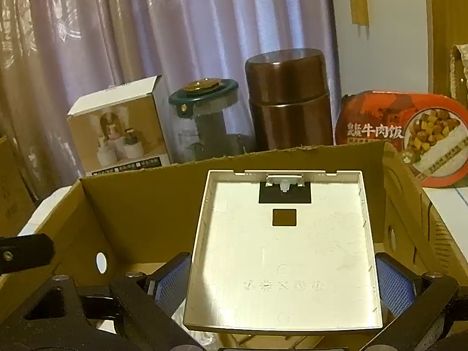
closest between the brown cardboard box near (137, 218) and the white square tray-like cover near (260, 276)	The white square tray-like cover
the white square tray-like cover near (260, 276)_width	3.0 inches
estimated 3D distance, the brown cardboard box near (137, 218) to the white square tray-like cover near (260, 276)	10.2 inches
